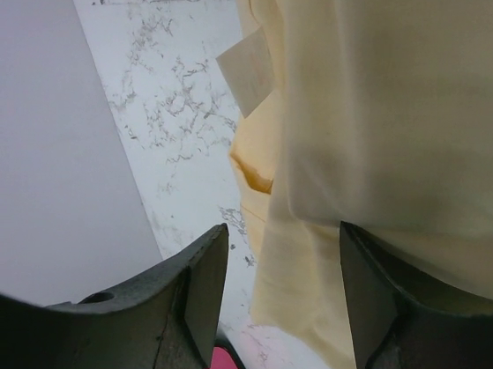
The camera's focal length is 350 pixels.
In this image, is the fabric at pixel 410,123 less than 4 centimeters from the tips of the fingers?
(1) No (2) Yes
(1) No
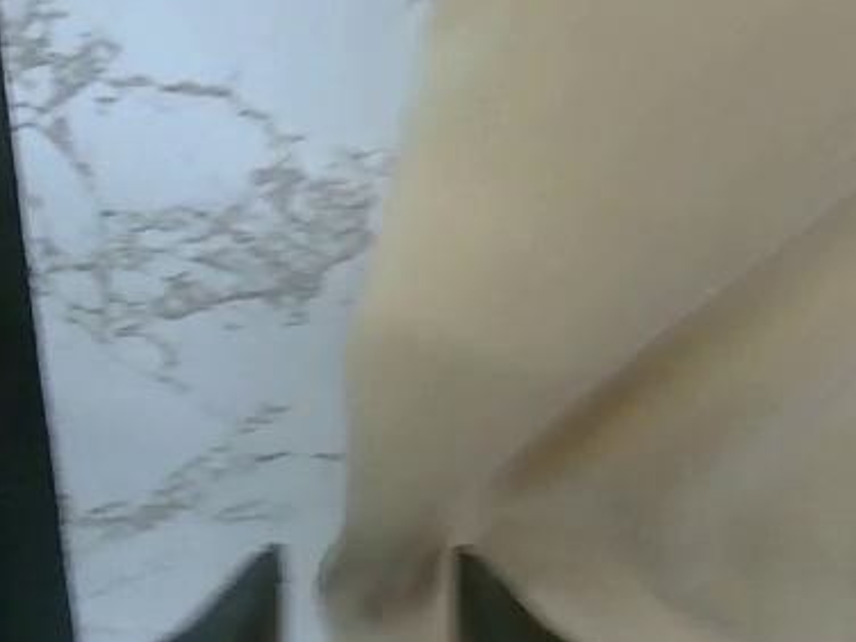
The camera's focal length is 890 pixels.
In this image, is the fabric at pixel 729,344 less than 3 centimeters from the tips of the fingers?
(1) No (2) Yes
(1) No
